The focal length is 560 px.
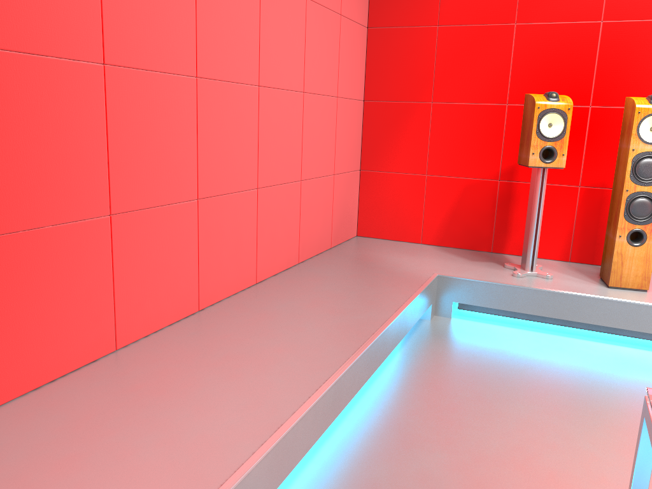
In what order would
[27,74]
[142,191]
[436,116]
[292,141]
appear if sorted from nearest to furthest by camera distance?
1. [27,74]
2. [142,191]
3. [292,141]
4. [436,116]

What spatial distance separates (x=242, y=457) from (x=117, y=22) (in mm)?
1434

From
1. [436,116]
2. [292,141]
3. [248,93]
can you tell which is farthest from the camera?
[436,116]

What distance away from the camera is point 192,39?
2.24 meters

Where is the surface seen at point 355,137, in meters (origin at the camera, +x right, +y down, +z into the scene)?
(0.21, -0.76, 4.03)

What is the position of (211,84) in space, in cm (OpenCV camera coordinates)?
(-49, -68, 239)

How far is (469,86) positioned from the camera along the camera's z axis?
3779 mm

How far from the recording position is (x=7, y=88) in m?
1.54

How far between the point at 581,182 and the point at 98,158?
2.96 meters

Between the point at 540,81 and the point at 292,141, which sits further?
the point at 540,81

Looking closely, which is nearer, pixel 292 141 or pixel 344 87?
pixel 292 141

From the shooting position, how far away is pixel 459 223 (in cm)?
397

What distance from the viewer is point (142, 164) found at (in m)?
2.07

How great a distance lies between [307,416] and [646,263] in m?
2.30

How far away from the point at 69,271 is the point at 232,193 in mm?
967

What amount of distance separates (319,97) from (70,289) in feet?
6.64

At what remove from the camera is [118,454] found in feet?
4.70

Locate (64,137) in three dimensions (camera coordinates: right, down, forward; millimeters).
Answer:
(-803, -330, 1735)

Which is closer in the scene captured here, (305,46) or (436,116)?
(305,46)

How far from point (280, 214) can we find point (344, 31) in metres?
1.35

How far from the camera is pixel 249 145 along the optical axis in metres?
2.73

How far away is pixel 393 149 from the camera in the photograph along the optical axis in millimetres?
4063

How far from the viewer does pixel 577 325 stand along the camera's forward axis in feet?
10.6
